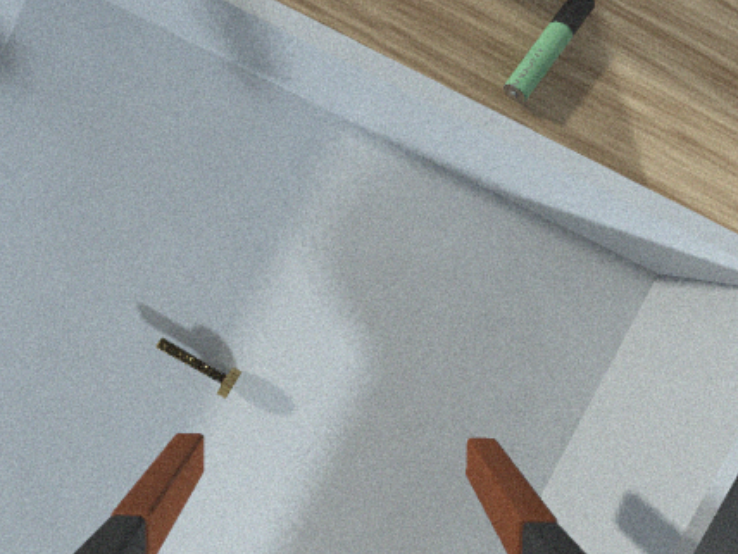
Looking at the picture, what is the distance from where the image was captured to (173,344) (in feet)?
0.548

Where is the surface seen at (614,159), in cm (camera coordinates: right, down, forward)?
(10.1, -4.9, 18.3)

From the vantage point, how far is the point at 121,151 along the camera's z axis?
0.161 meters

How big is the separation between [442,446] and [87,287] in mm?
162

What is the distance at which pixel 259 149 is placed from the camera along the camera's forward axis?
0.166 metres

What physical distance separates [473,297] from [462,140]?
0.072 metres

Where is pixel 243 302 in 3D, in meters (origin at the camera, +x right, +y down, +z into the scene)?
(-0.052, 0.011, 0.173)

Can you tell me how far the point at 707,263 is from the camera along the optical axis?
14.4cm

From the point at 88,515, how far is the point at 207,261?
0.120m

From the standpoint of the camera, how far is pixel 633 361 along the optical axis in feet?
0.590

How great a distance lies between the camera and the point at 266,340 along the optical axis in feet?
0.577

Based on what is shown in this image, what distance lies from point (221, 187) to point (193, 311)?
0.171 feet

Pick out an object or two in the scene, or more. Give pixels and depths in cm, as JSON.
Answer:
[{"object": "bin", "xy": [288, 263], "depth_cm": 17.3}, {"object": "bolt", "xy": [202, 366], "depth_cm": 16.8}, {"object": "battery", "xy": [549, 45], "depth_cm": 16.5}]

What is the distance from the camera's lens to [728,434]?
13.6cm

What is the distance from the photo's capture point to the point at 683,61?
0.181 m
